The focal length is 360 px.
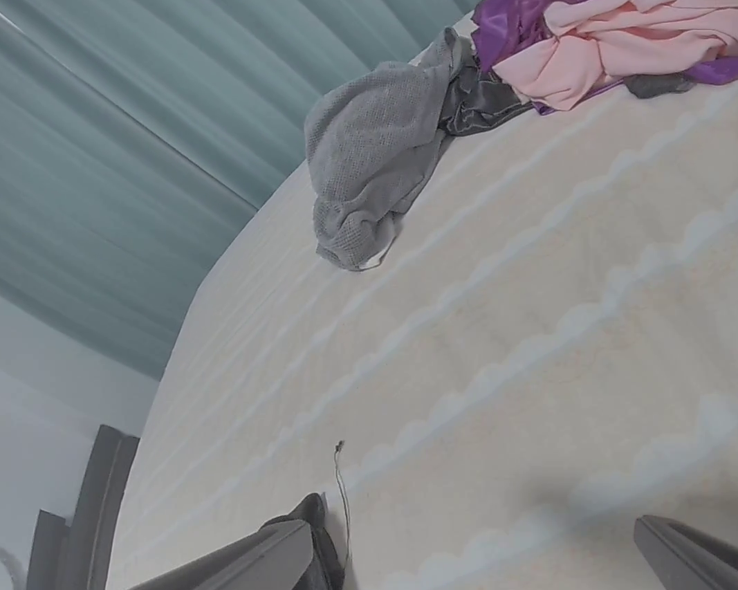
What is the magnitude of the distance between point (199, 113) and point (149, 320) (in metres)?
1.309

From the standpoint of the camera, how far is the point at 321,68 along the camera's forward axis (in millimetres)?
1327

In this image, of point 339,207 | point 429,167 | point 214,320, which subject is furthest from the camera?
point 214,320

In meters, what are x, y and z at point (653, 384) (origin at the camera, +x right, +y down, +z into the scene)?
(0.109, 0.032, 0.107)

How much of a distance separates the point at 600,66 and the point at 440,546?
0.349 metres

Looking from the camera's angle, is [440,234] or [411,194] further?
[411,194]

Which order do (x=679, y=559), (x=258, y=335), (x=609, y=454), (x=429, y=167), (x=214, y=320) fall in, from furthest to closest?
(x=214, y=320) > (x=258, y=335) > (x=429, y=167) > (x=609, y=454) > (x=679, y=559)

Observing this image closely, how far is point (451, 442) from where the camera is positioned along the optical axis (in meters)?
0.171

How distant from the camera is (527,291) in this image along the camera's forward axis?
0.186m

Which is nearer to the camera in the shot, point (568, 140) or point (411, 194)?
point (568, 140)

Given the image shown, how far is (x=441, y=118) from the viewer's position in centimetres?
38.0

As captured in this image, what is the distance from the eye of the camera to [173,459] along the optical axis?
0.579 meters

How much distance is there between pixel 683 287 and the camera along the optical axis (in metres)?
0.116

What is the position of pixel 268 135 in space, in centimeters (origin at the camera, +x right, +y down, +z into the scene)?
(-44.0, -66.4, 149.7)

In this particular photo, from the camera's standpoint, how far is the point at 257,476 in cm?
31.2

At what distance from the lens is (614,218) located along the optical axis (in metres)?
0.165

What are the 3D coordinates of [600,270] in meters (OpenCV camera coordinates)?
(0.114, -0.016, 0.155)

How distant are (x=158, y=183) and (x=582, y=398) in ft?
6.297

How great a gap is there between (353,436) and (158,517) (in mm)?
538

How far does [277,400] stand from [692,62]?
17.55 inches

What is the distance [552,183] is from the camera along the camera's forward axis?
0.220m

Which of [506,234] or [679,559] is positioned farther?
[506,234]

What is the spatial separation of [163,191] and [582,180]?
6.115ft
